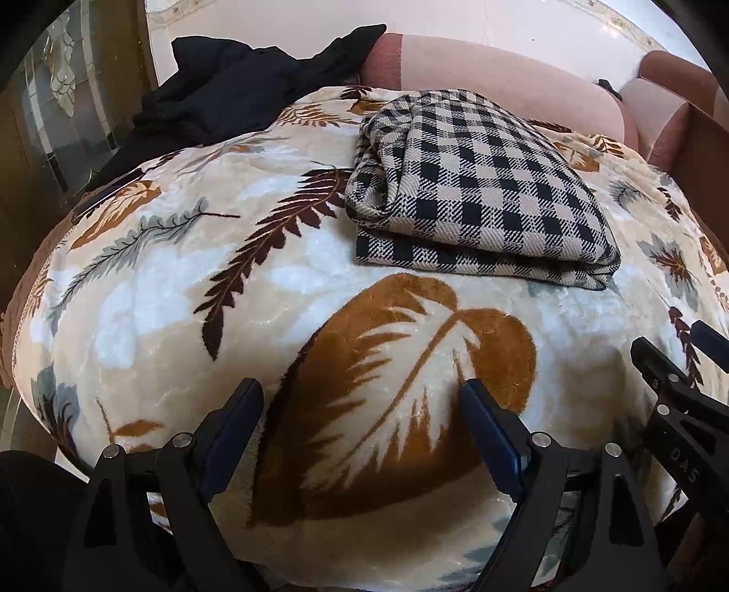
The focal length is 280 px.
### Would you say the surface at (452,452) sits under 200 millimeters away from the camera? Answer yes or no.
Yes

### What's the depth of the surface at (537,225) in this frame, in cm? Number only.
13.8

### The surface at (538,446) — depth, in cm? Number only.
6.4

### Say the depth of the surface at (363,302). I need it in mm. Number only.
154

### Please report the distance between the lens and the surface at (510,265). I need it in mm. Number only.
160

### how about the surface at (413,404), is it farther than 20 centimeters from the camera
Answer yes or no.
No

